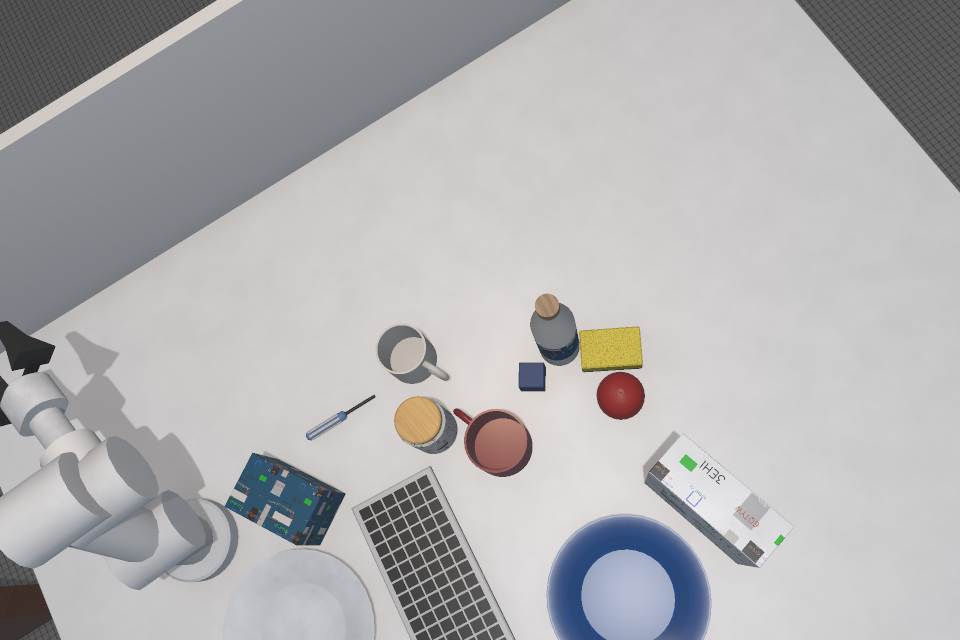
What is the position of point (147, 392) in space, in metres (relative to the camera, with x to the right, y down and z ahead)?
(-0.524, 0.114, 1.379)

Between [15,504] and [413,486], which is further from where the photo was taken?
[413,486]

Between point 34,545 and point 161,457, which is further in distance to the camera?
point 161,457

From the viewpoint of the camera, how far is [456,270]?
1350 mm

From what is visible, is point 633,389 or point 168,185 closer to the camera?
point 633,389

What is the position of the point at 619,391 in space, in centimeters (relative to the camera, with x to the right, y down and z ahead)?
(19.2, 9.8, 120.4)

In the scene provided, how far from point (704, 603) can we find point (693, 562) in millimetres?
54

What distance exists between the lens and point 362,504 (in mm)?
1268

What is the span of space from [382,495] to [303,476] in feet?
0.38

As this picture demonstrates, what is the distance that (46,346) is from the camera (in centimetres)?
107.0

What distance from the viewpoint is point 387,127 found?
142.9 cm

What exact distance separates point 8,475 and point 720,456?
109.3 cm

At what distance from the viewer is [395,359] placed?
132.5cm

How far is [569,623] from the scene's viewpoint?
1.19 metres

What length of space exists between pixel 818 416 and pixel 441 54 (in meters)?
0.78

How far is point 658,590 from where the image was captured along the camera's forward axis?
3.896 feet

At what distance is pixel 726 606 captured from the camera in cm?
117.3
